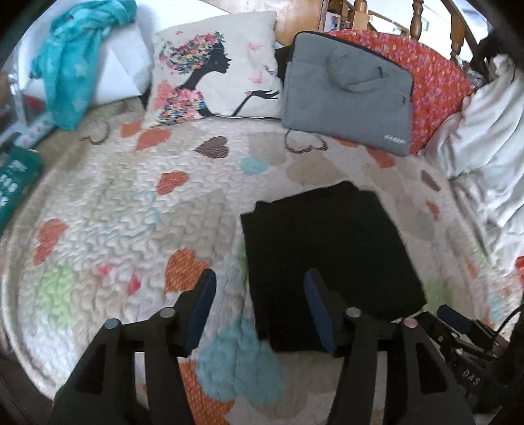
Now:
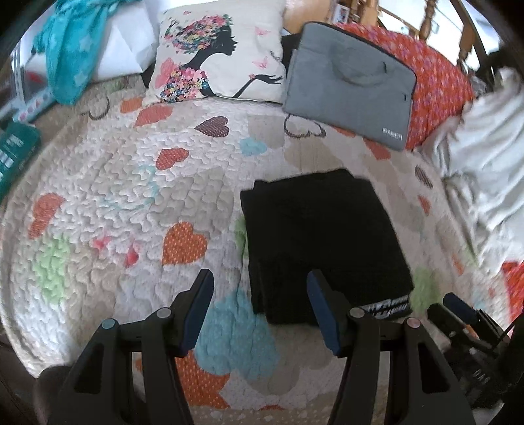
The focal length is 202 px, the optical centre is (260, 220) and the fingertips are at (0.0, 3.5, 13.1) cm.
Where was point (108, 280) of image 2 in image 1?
[112, 308]
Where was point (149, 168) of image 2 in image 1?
[149, 193]
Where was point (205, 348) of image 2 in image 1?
[209, 375]
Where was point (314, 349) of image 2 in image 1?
[322, 374]
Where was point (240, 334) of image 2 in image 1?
[245, 361]
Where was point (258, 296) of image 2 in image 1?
[262, 318]
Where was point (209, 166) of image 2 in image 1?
[210, 189]
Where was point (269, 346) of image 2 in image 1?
[274, 372]
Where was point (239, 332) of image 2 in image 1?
[244, 360]
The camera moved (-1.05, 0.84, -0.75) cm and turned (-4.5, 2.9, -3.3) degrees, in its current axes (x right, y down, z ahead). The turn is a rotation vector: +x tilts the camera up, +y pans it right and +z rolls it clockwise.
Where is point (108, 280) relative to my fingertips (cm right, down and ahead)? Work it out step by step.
Match in image 1: (112, 308)
Lens distortion: too large to triangulate
Depth by eye ≈ 17.0 cm
Right of the camera ≈ -17.0 cm
Down from the camera ≈ 6.8 cm
From the fingertips = (right, down, depth) - fingertips = (-17.0, 6.8, 17.0) - (0.0, 3.5, 13.1) = (-17.0, 3.3, 3.9) cm
Between the fingers? no
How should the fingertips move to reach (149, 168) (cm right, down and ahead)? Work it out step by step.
Match in image 1: (149, 193)
Lens distortion: too large to triangulate
Depth by eye ≈ 28.7 cm
Right of the camera ≈ -18.3 cm
Down from the camera ≈ -8.5 cm
From the fingertips = (right, down, depth) - fingertips = (-18.3, -8.5, 28.7) - (0.0, 3.5, 13.1) = (-18.3, -12.0, 15.6) cm
Between the fingers? no
